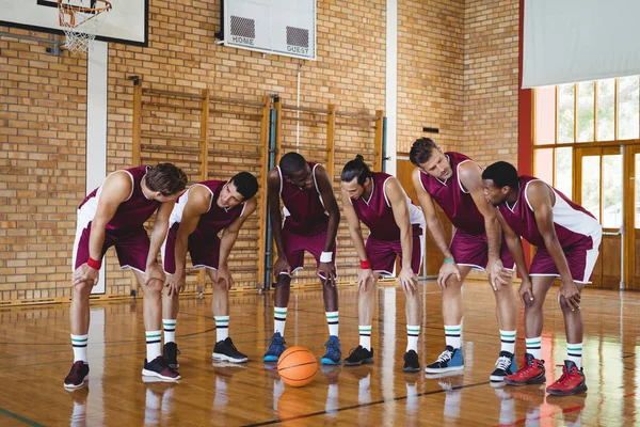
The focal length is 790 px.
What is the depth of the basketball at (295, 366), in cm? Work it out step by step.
Opposite edges: (277, 366), (318, 366)
True size: about 24.0 cm
Size in the image = 318 - 277 = 41 px
Distance from the camera = focal length * true size / size in the image = 790 * 24.0 / 41 = 462.4 cm
